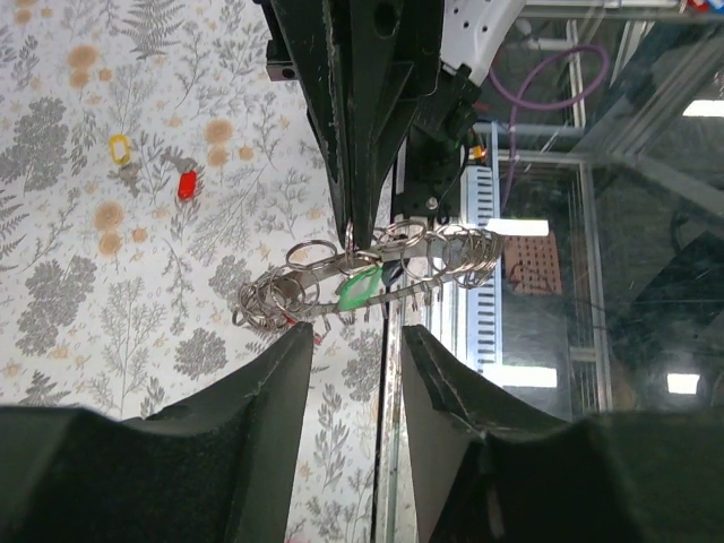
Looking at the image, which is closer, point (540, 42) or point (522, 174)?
point (522, 174)

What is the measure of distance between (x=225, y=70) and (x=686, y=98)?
63.9cm

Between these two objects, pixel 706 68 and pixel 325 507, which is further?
pixel 706 68

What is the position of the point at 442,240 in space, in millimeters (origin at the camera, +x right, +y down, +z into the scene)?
(36, -17, 201)

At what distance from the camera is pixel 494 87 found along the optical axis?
1.978 ft

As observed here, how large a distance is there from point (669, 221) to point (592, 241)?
10.1 cm

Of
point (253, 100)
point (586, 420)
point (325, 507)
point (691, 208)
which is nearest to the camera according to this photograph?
point (586, 420)

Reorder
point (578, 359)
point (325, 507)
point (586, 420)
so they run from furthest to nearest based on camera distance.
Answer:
1. point (578, 359)
2. point (325, 507)
3. point (586, 420)

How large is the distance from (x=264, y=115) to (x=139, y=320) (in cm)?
31.5

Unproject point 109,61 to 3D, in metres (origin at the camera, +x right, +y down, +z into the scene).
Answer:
(-0.381, -0.322, 0.649)

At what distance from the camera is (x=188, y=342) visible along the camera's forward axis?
513 mm

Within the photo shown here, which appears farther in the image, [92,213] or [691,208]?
[92,213]

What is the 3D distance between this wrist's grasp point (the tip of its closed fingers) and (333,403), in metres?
0.36

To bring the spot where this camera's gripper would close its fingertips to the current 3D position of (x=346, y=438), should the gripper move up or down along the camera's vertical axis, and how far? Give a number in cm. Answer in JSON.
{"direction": "down", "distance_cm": 15.5}

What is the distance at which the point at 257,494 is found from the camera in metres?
0.07

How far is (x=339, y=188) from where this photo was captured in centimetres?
16.5

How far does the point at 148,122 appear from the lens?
24.07 inches

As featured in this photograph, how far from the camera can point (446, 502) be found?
0.239 ft

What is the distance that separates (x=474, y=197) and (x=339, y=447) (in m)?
0.34

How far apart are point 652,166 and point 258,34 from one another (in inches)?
22.80

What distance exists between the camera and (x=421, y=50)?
0.18 metres

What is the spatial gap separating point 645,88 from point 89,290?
775 mm

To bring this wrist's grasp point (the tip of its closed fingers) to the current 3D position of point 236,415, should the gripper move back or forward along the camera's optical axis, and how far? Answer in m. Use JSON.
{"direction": "back", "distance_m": 0.078}

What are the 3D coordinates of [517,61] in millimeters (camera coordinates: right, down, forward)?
(217, -306, 619)

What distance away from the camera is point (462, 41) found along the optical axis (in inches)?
16.55

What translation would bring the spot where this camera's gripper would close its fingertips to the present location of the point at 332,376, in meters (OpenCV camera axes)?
(-0.033, 0.092, 0.345)

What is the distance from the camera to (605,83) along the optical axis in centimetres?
60.1
